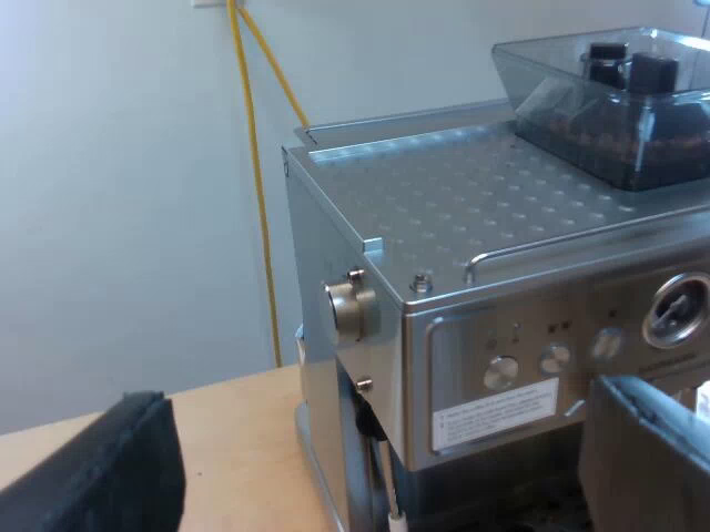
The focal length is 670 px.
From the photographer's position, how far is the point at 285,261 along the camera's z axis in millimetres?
1201

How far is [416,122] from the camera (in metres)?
0.506

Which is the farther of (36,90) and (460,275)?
(36,90)

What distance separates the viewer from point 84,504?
83 millimetres

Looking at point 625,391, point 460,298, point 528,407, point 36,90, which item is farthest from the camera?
point 36,90

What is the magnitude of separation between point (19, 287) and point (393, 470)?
82.5 cm

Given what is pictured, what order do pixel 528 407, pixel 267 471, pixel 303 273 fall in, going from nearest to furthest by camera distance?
pixel 528 407, pixel 303 273, pixel 267 471

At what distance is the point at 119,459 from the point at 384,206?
300 mm

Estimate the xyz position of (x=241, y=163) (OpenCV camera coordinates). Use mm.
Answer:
(-200, -195, 1102)

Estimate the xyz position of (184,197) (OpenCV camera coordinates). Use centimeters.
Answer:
(-29.0, -13.8, 109.2)

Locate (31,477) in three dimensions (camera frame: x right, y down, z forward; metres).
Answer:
(-0.043, 0.025, 0.087)

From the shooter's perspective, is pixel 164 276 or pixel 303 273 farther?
pixel 164 276

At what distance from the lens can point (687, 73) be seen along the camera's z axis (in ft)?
1.462

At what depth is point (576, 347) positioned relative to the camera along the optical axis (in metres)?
0.331

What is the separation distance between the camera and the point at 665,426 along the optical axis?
0.310 ft

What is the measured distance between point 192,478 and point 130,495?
0.585 m

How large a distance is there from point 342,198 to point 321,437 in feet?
0.773

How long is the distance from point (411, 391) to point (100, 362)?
3.200 feet

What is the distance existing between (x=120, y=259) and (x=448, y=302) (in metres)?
0.910

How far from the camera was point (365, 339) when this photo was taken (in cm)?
36.2

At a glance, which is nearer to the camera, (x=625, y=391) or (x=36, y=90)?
(x=625, y=391)

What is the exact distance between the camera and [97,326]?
112.9 centimetres

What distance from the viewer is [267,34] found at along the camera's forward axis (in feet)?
3.410
